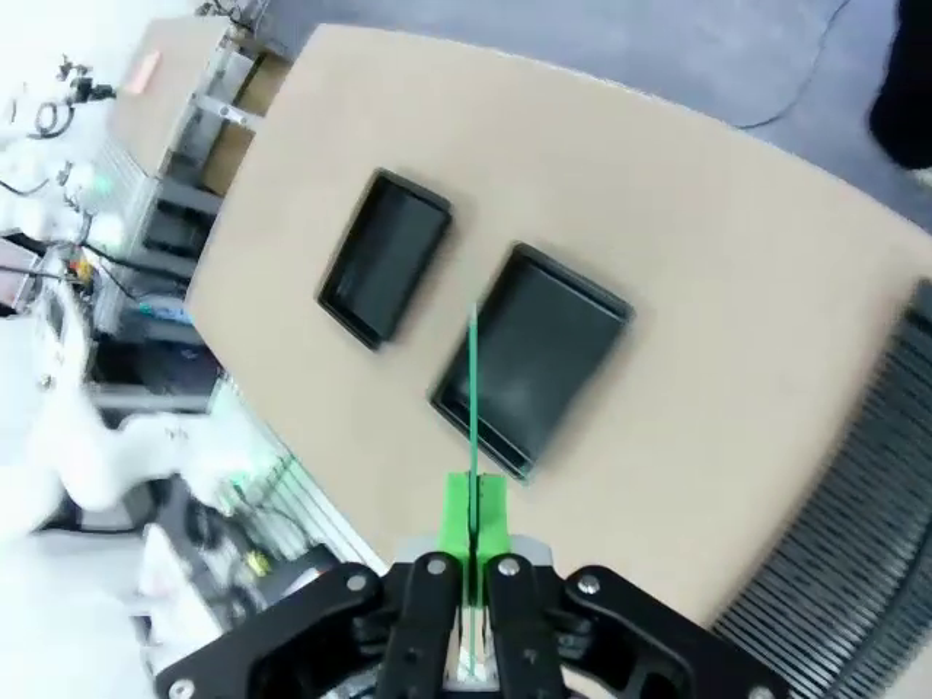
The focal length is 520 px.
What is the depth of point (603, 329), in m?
0.471
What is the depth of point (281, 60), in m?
1.637
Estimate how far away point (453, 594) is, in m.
0.096
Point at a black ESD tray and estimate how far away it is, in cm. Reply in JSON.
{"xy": [393, 239], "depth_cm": 62.0}
